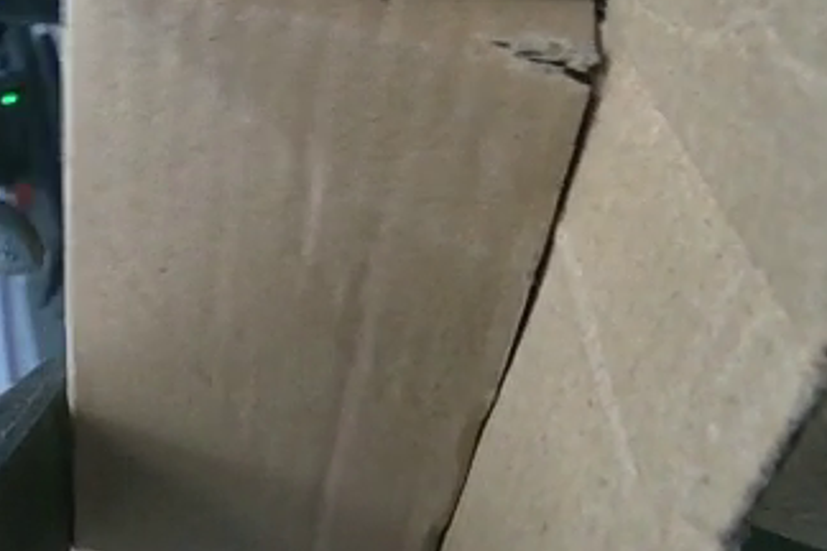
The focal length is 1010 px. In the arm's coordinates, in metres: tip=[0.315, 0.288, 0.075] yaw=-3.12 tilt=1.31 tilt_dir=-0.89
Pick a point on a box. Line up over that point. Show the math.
Box: at (389, 531)
Spot straight below the gripper: (587, 344)
Error right in the image ~ 0.035 m, after correcting for the viewing angle (in raw pixels, the point is left of the landing spot)
Error up in the image ~ -0.017 m
Image right, in the arm's axes = (cos(yaw), sin(yaw)) = (cos(-3.12), sin(-3.12)) = (-1.000, -0.022)
Image up, in the arm's axes = (-sin(yaw), cos(yaw)) = (0.022, -1.000)
Move = error right * image right + error up * image up = 0.035 * (-1.000, -0.022) + (-0.017) * (0.022, -1.000) = (-0.035, 0.016) m
New position = tip + move = (0.315, 0.288) + (-0.035, 0.016) = (0.280, 0.304) m
Distance to move = sqrt((-0.035)**2 + 0.016**2) = 0.038 m
Lined up before the move (within 0.02 m)? 0.038 >= 0.02, so no
